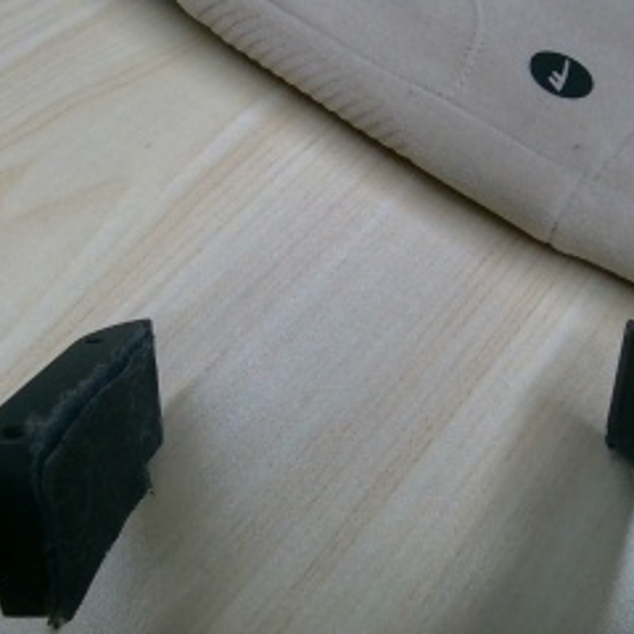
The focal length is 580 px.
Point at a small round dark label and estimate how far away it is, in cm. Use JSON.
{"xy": [563, 75], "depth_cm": 12.9}
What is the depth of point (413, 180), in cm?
13.2
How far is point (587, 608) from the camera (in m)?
0.092
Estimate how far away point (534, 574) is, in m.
0.095
